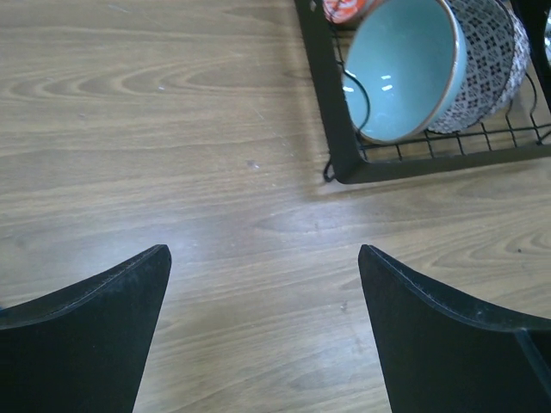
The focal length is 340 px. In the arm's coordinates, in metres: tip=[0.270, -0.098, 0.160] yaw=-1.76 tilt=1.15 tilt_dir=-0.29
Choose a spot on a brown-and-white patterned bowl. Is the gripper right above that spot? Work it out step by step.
Brown-and-white patterned bowl: pixel (486, 23)
Going straight down, the gripper lands at: (233, 276)
Gap right in the picture ≈ 0.181 m
Gap up in the picture ≈ 0.188 m
Picture right, in the arm's axes = (cos(yaw), sin(yaw)) = (cos(-1.76), sin(-1.76)) = (-0.188, -0.982)
Picture up, in the arm's axes = (-sin(yaw), cos(yaw)) = (0.982, -0.188)
Move = gap right × picture right + gap up × picture up = 0.181 × (-0.188, -0.982) + 0.188 × (0.982, -0.188) = (0.151, -0.213) m
Target = tip + move = (0.270, -0.098) + (0.151, -0.213) = (0.421, -0.311) m
Distance to move = √(0.151² + (-0.213)²) = 0.261 m
Lined up (within 0.02 m)? 0.261 ≥ 0.02, so no
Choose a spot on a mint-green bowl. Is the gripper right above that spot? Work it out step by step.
Mint-green bowl: pixel (406, 62)
Going straight down, the gripper lands at: (233, 276)
Gap right in the picture ≈ 0.139 m
Gap up in the picture ≈ 0.181 m
Picture right, in the arm's axes = (cos(yaw), sin(yaw)) = (cos(-1.76), sin(-1.76)) = (-0.188, -0.982)
Picture up, in the arm's axes = (-sin(yaw), cos(yaw)) = (0.982, -0.188)
Move = gap right × picture right + gap up × picture up = 0.139 × (-0.188, -0.982) + 0.181 × (0.982, -0.188) = (0.152, -0.171) m
Target = tip + move = (0.270, -0.098) + (0.152, -0.171) = (0.422, -0.269) m
Distance to move = √(0.152² + (-0.171)²) = 0.229 m
Lined up (within 0.02 m)? 0.229 ≥ 0.02, so no
